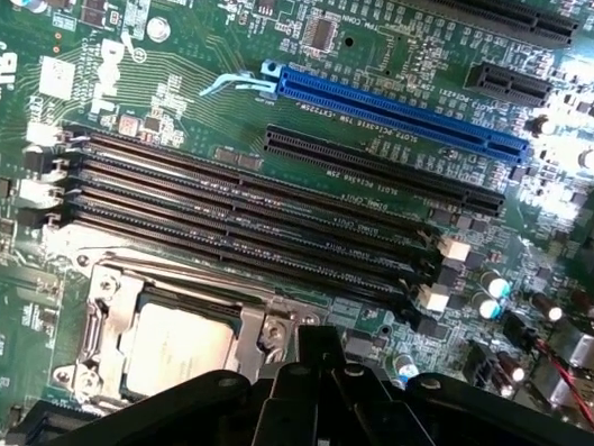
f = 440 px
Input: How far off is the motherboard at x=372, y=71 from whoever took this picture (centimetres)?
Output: 15.7
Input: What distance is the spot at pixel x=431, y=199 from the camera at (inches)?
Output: 6.3
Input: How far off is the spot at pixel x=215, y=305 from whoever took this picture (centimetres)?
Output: 17.7
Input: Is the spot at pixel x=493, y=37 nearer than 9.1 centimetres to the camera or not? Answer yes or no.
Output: no
